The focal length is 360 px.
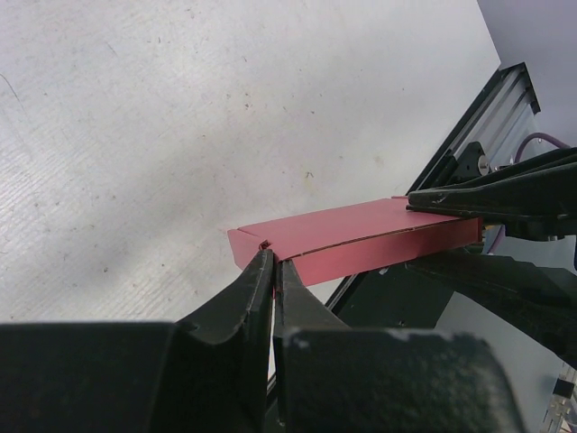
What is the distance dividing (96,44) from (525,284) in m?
0.29

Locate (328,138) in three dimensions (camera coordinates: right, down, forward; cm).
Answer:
(4.2, -8.1, 35.3)

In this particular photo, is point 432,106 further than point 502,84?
No

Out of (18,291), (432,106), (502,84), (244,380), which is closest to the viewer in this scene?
(244,380)

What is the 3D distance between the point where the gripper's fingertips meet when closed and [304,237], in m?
0.02

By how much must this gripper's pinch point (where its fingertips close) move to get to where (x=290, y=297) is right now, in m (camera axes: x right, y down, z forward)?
(0.006, 0.003, -0.054)

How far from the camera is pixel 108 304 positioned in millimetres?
242

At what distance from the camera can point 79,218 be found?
233 mm

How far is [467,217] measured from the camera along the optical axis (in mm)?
161

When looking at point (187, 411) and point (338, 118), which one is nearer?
point (187, 411)

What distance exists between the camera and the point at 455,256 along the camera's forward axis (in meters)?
0.18

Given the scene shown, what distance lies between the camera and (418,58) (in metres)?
0.43

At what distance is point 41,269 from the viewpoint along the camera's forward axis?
22.2 centimetres

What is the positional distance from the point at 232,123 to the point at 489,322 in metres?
0.47

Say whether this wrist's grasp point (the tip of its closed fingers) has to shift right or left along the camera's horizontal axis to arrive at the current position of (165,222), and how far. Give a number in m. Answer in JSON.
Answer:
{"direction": "left", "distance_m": 0.086}

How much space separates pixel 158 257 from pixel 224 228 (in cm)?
5.7

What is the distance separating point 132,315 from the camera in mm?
251

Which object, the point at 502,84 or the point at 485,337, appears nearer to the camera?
the point at 485,337

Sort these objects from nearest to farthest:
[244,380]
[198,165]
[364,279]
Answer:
[244,380]
[198,165]
[364,279]

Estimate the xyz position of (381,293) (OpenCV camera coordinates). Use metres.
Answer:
(0.105, 0.081, 0.392)

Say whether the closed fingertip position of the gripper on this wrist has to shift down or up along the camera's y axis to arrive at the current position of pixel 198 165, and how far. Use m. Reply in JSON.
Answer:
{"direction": "up", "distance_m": 0.060}

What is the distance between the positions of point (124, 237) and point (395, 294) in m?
0.29

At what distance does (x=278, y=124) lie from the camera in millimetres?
320

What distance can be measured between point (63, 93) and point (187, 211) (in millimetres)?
112

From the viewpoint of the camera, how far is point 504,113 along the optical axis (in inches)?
21.49

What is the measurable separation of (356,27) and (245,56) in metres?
0.15

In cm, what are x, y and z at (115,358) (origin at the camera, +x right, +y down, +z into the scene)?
(-1.5, 1.2, 3.1)
